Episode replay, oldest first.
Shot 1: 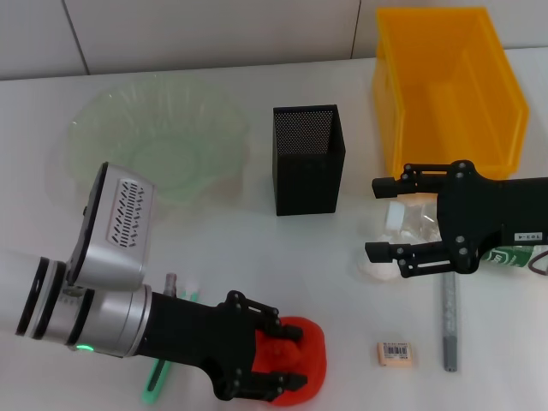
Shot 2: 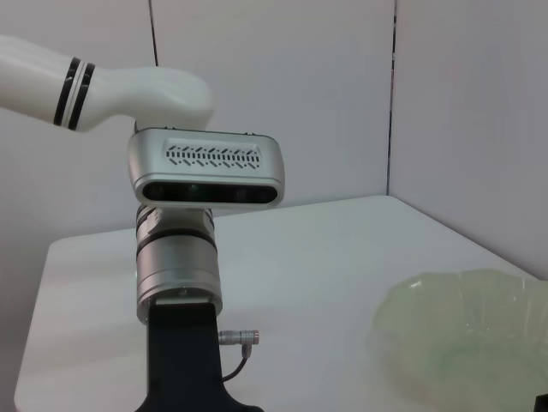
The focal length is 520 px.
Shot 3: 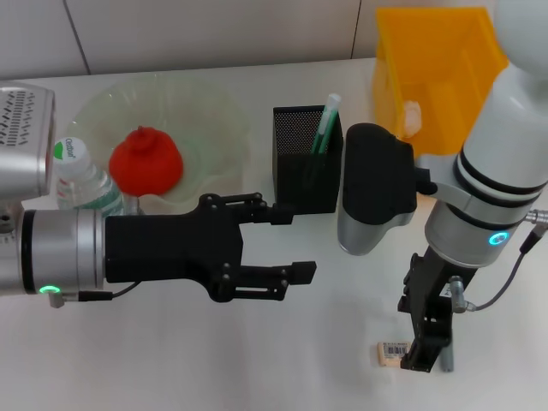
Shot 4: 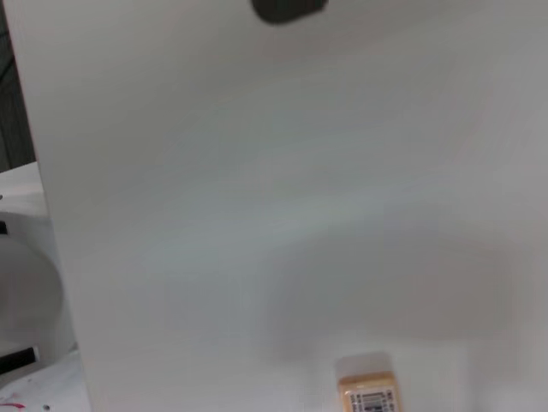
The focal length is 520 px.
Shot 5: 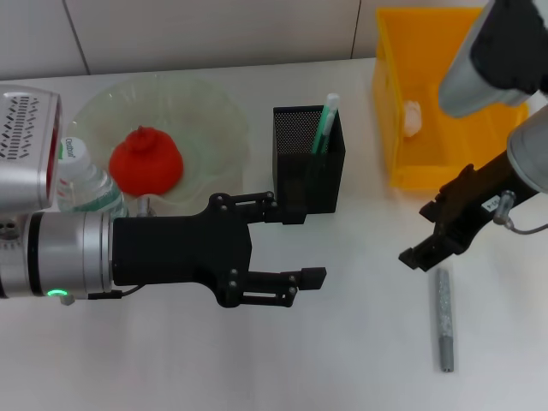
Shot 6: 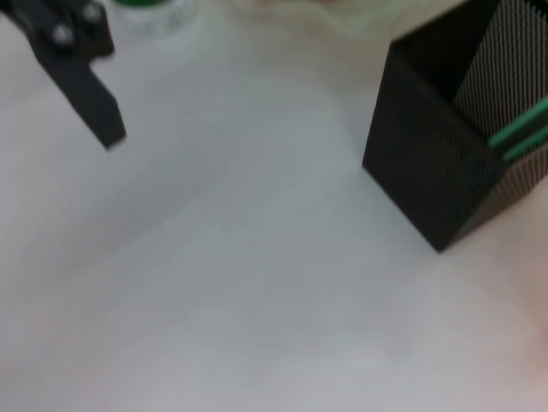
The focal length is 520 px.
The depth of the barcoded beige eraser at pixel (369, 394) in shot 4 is 203 mm.
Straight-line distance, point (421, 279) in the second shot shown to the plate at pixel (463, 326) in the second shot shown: 61 mm.
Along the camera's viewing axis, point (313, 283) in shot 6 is 289 mm out.
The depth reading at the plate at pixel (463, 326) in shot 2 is 531 mm.
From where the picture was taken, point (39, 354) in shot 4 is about 589 mm away.
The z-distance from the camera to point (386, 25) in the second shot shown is 865 mm.
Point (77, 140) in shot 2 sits 791 mm from the camera.
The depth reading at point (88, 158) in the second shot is 803 mm.
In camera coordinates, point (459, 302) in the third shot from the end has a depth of 207 mm.
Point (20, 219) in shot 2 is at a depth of 803 mm.
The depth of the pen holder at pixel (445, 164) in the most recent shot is 230 mm.
